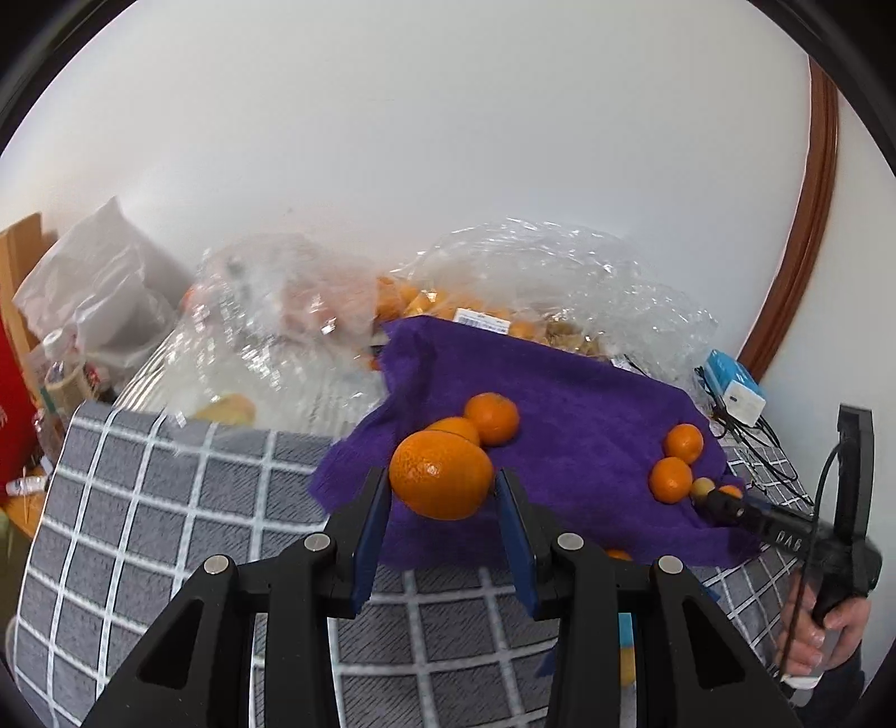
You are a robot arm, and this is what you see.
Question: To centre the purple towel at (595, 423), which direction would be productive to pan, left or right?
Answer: right

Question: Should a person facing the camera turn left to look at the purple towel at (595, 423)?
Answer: yes

